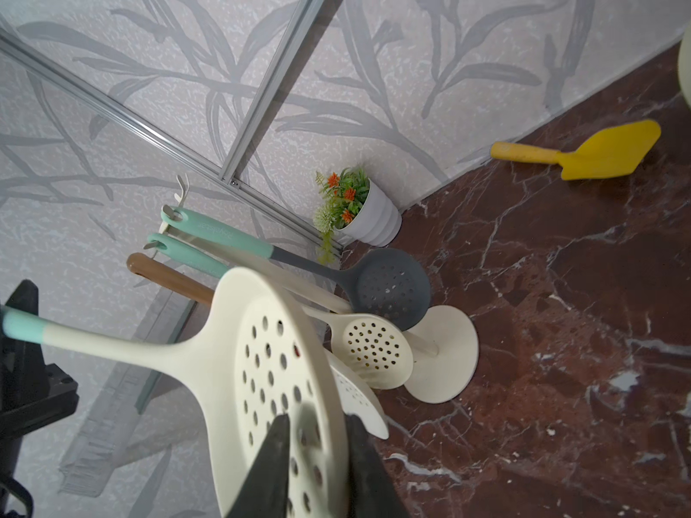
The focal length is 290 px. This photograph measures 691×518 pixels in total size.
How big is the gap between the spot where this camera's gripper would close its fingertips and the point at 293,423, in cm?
0.8

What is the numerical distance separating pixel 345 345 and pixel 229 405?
0.240m

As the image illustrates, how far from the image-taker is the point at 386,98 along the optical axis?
54.4 centimetres

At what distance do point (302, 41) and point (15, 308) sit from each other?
47.3cm

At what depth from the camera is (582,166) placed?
1.338ft

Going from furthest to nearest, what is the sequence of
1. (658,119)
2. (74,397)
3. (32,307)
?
1. (658,119)
2. (74,397)
3. (32,307)

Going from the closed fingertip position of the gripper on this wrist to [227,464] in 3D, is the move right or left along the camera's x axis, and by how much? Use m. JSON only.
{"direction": "left", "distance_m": 0.051}

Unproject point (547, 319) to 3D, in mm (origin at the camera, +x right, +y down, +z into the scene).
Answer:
(231, 65, 365)

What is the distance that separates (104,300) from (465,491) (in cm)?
68.6

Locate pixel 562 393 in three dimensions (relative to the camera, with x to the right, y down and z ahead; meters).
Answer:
(0.218, 0.128, 0.323)

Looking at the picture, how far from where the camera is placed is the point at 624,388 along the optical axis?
29.1cm

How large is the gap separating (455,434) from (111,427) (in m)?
0.578

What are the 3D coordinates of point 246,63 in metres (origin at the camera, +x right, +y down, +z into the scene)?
(-0.189, -0.343, 0.531)

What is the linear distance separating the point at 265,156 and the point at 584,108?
589mm

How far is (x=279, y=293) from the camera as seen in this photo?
0.342ft

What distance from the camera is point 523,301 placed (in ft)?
1.300

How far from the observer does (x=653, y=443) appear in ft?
0.866

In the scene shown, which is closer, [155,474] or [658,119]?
[658,119]

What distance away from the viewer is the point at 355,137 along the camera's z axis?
2.034ft

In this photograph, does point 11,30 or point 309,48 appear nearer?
point 309,48

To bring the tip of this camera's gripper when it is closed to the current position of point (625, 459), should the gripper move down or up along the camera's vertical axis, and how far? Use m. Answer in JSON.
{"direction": "down", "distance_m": 0.105}

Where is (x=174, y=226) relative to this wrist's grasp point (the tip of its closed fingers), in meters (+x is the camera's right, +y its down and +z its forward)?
(-0.152, -0.080, 0.163)

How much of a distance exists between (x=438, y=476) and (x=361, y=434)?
0.377 metres

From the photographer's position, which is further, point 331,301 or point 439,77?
point 439,77

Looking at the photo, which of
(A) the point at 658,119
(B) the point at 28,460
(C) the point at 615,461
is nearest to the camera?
(C) the point at 615,461

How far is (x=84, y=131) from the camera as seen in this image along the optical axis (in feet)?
2.002

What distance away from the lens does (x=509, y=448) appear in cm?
33.5
